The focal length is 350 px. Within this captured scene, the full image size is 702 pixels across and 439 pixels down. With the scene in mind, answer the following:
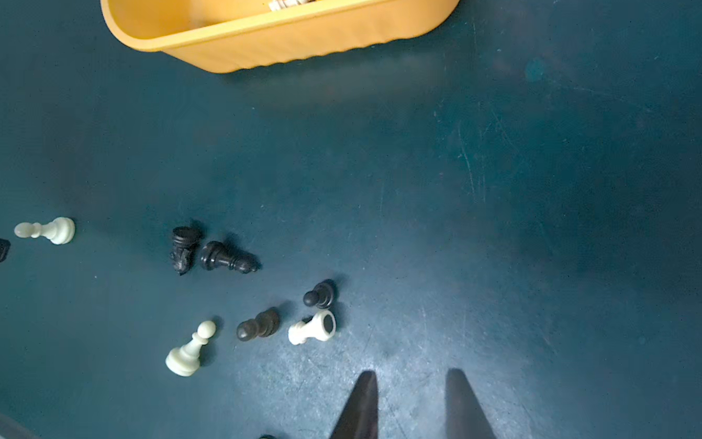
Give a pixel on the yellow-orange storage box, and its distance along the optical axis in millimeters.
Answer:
(303, 41), 223 millimeters

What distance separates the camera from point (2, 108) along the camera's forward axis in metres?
0.403

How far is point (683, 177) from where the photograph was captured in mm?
171

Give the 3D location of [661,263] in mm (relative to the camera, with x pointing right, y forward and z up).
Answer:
(170, 173, -23)

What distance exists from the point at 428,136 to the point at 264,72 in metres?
0.144

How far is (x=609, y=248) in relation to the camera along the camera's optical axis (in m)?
0.183

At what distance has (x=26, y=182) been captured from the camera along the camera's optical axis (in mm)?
377

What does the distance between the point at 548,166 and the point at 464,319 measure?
101 mm

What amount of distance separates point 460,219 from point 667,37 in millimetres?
157

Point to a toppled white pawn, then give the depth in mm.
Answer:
[47, 229], 334 mm

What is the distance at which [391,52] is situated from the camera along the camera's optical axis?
243 millimetres

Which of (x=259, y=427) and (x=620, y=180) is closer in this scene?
(x=620, y=180)

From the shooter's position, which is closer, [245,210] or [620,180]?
[620,180]

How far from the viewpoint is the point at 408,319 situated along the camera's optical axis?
226mm

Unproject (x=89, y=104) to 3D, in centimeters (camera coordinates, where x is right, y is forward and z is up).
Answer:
(-23.8, 35.7, 10.1)

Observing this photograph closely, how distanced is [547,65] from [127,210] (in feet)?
1.125

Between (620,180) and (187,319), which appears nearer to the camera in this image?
(620,180)

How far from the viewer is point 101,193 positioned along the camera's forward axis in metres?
0.339

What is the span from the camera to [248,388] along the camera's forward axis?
0.879 feet
